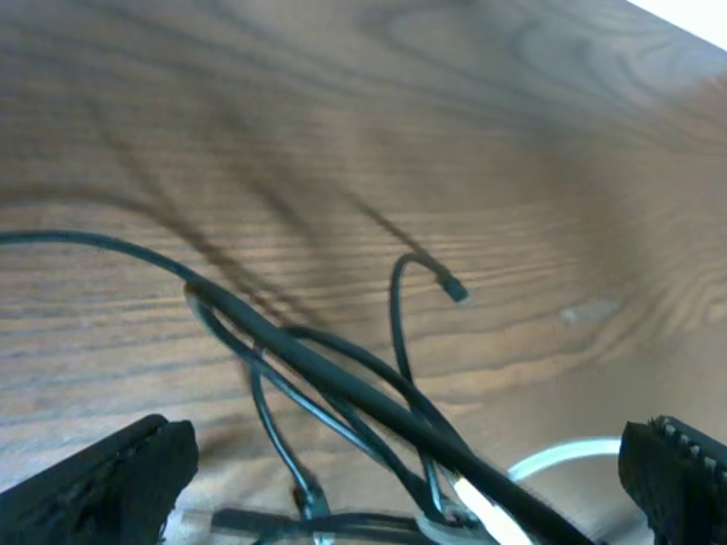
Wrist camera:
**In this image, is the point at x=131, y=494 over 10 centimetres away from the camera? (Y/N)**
N

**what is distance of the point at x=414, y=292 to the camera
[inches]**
~11.7 inches

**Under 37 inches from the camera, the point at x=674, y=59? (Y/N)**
Y

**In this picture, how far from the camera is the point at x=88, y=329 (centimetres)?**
~20.7 centimetres

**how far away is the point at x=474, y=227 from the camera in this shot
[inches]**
~13.0 inches

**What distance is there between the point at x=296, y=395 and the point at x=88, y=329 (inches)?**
~3.8 inches

